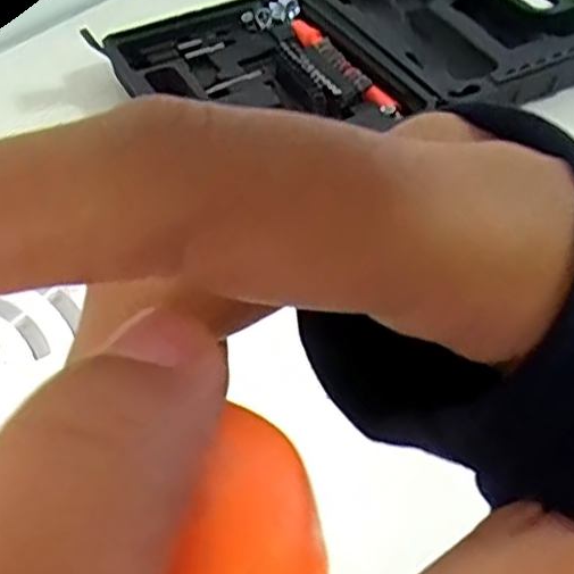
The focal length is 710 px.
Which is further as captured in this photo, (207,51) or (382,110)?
(207,51)

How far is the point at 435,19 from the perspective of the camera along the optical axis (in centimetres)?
57.8

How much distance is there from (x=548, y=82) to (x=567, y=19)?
0.238 ft

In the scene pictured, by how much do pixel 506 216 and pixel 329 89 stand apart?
0.432 meters

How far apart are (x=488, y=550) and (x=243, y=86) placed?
18.88 inches

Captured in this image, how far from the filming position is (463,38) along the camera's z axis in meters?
0.545

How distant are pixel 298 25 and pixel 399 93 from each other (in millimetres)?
133

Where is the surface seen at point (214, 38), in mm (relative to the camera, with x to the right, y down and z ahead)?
(-59, -201, 576)

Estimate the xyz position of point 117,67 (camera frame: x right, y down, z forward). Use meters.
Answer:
(-0.128, -0.166, 0.542)

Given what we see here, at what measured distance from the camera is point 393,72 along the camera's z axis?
1.653 ft

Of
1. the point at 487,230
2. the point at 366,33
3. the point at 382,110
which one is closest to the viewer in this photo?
the point at 487,230

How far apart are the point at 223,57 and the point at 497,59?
0.680ft

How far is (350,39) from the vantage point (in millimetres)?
543

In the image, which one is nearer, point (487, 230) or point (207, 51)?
point (487, 230)

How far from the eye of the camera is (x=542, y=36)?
0.559 meters

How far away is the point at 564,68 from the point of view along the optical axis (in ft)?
1.663

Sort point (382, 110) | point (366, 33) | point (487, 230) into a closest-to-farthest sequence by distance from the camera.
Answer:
1. point (487, 230)
2. point (382, 110)
3. point (366, 33)

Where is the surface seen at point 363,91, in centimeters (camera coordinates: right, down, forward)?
(5.3, -13.6, 49.4)

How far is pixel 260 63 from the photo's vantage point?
548 millimetres

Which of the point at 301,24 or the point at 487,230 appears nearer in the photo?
the point at 487,230

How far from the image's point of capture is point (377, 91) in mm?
501

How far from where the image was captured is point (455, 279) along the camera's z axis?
7.2 cm

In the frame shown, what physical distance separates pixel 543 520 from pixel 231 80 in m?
0.489
